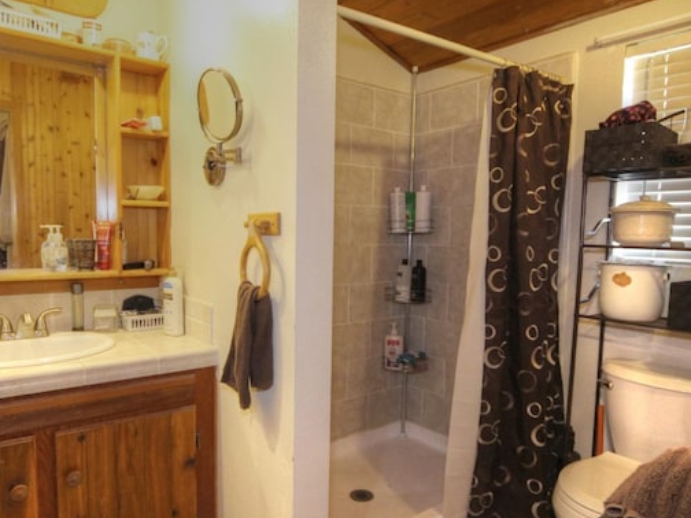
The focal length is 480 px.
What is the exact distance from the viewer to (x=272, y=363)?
144 cm

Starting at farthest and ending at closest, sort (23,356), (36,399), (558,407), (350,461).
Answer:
(350,461) > (558,407) > (23,356) > (36,399)

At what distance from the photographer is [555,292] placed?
2.05 m

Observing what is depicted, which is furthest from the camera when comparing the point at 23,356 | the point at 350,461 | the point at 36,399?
the point at 350,461

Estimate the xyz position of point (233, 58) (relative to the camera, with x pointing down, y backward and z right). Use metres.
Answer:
(-0.67, -1.61, -0.37)

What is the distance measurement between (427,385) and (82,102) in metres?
2.27

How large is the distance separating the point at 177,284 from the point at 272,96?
88cm

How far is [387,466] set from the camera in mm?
2585

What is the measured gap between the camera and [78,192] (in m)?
1.97

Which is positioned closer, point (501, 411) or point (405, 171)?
point (501, 411)

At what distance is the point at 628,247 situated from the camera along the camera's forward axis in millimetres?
1842

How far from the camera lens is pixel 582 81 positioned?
7.05 ft

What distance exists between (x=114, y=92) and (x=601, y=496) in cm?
228

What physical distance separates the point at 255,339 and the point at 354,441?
63.1 inches

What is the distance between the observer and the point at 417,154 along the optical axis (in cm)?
288

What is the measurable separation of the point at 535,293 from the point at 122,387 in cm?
158

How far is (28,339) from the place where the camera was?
1.79 m

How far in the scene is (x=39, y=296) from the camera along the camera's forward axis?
6.18 ft

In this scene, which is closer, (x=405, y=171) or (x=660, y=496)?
(x=660, y=496)

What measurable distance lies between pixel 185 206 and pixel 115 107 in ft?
1.57

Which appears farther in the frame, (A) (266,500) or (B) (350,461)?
(B) (350,461)

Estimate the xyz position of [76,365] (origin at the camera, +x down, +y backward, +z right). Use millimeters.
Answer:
(333, -1476, -843)

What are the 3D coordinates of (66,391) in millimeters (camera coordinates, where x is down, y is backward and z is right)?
(409, -1454, -862)
